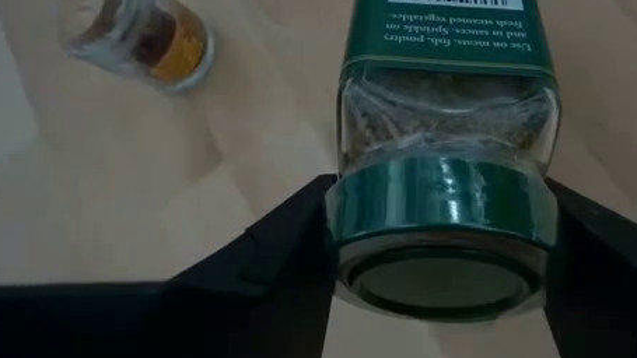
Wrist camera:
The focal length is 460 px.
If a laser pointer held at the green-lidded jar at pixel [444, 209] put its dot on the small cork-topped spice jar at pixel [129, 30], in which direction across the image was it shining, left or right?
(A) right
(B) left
B
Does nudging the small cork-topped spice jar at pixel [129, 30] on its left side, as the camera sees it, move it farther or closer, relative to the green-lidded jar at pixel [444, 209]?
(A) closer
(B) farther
A
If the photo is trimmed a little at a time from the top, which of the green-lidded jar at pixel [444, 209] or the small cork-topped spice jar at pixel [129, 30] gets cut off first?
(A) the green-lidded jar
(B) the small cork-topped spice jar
B
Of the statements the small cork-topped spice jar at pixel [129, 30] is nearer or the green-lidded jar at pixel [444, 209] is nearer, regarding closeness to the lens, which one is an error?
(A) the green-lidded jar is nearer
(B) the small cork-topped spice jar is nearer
B
